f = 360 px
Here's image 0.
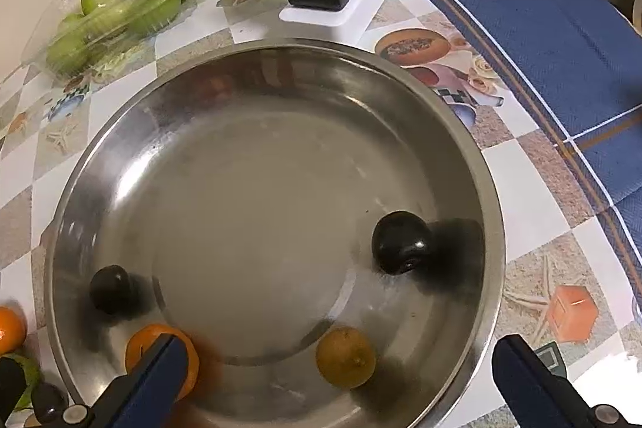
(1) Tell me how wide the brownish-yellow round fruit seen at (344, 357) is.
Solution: Around 1.0 in.
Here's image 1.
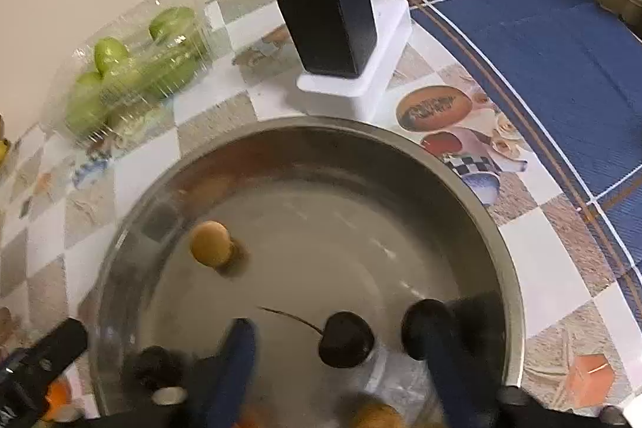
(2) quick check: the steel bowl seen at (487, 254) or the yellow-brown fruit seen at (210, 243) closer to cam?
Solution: The steel bowl.
